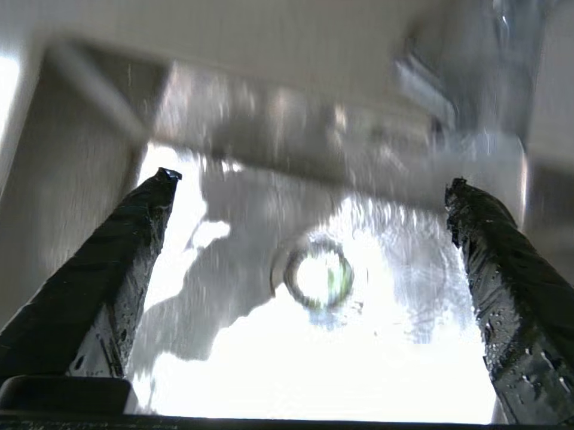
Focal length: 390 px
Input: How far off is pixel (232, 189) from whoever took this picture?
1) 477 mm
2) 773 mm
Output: 1
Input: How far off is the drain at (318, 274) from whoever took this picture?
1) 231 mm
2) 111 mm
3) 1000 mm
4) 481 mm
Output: 4
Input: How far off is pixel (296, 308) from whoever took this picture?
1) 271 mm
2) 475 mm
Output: 2
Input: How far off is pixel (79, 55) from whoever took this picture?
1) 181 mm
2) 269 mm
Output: 2
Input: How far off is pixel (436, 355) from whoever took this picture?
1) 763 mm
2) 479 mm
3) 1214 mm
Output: 2
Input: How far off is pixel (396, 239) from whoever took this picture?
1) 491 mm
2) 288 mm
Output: 1
